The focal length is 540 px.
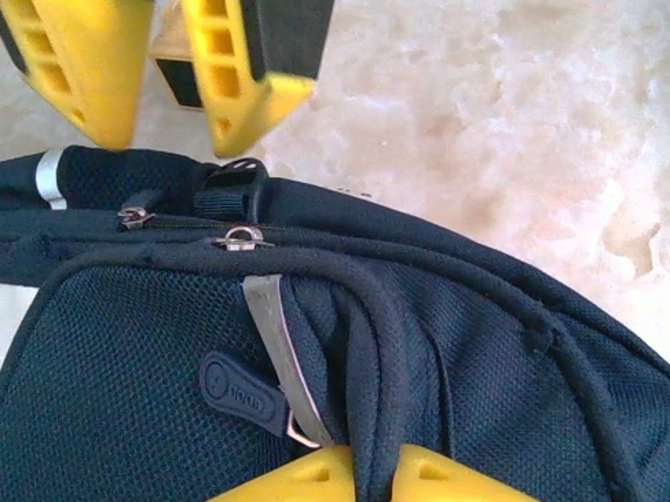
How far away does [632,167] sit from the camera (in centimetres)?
29.7

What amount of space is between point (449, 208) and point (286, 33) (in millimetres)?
161

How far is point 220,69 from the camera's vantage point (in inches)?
6.74

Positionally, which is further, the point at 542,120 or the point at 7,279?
the point at 542,120

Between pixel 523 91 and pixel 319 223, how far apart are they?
0.203m

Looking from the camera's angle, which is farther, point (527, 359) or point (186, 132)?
point (186, 132)

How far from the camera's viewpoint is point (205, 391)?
12.3cm

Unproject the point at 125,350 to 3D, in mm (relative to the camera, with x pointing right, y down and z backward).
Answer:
(-53, 25, -140)

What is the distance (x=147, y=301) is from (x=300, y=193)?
0.096 metres

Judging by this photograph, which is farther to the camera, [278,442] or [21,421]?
[21,421]

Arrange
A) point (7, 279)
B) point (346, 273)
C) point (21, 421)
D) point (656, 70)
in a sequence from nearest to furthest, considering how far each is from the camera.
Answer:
point (346, 273), point (21, 421), point (7, 279), point (656, 70)

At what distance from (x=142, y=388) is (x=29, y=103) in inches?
13.88

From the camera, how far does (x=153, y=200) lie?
243 mm

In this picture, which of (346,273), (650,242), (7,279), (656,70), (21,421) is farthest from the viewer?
(656,70)

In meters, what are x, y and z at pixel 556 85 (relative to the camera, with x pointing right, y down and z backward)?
(0.140, -0.104, -0.338)

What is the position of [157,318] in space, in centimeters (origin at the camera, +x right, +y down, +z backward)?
(-4.4, 1.7, -13.8)

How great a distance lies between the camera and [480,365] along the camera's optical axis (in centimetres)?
10.3

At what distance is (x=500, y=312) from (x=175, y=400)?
3.07 inches

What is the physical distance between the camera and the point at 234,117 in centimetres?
17.6

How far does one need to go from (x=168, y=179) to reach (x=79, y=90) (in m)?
0.064

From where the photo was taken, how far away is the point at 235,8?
154mm

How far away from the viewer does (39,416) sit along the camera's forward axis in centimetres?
14.7

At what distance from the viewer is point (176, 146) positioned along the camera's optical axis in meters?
0.362
